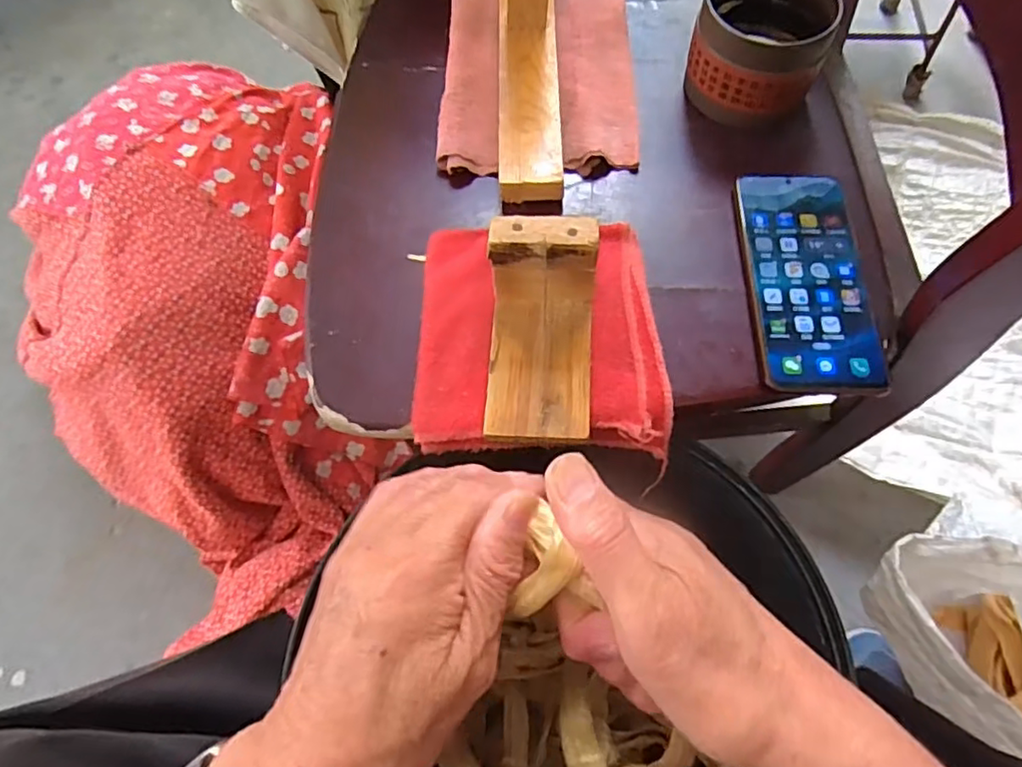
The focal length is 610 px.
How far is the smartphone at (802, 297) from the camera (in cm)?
41.0
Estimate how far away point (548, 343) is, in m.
0.32
